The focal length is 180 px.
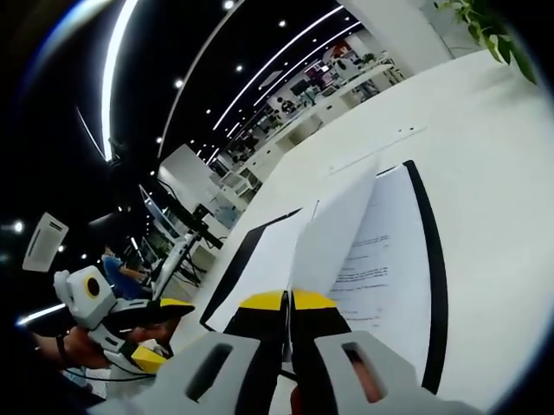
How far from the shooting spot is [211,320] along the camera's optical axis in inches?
12.79

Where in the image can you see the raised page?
[333,233]

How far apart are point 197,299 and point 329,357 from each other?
0.572 m

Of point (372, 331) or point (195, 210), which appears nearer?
point (372, 331)

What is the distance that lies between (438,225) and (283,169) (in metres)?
0.753

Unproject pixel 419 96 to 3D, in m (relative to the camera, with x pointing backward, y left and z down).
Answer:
(-0.362, -0.419, -0.356)

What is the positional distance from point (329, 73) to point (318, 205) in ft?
16.634

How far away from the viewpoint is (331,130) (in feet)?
2.470

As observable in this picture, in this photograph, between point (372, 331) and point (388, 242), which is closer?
point (372, 331)

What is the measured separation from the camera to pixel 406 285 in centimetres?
12.9

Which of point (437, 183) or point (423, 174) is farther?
point (423, 174)

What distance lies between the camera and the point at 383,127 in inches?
15.77

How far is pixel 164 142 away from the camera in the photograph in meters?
3.427

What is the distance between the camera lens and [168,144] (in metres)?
3.827

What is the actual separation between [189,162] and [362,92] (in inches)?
187.05

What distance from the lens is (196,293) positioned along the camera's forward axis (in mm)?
539

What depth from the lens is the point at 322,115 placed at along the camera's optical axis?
2053 mm

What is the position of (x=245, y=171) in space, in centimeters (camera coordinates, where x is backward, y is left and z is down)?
(-332.7, 72.0, -74.9)
